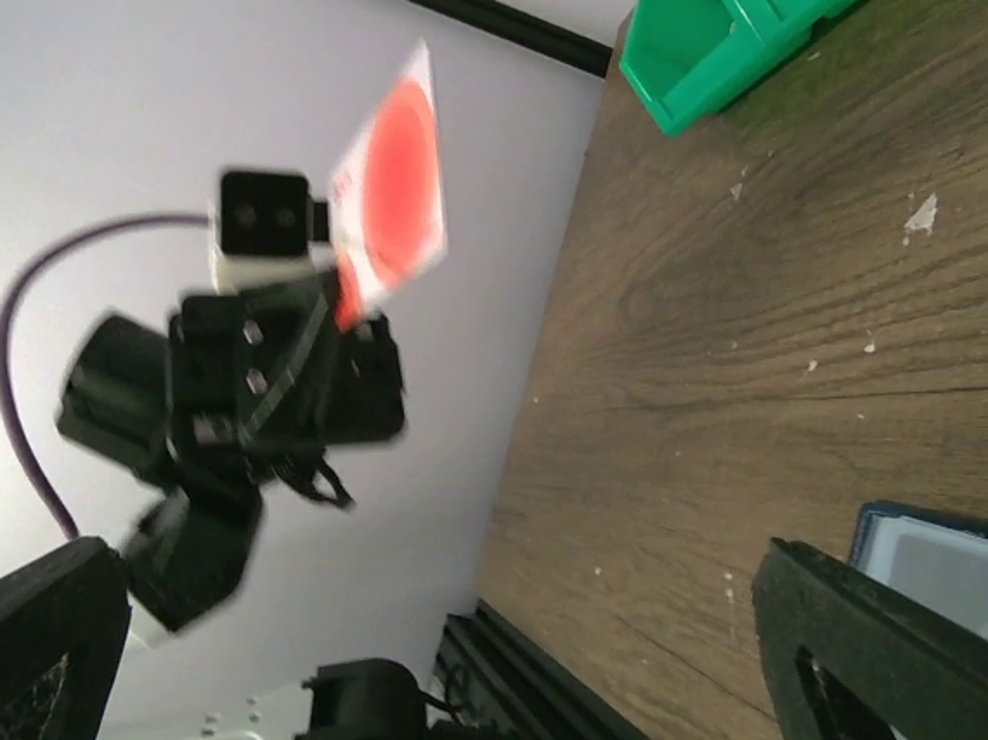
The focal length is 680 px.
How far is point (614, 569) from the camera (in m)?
0.437
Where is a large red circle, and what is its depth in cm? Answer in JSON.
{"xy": [401, 168], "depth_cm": 17.9}
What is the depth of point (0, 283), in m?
0.715
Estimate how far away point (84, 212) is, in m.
0.743
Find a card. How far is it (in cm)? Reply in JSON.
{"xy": [385, 198], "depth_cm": 18.8}
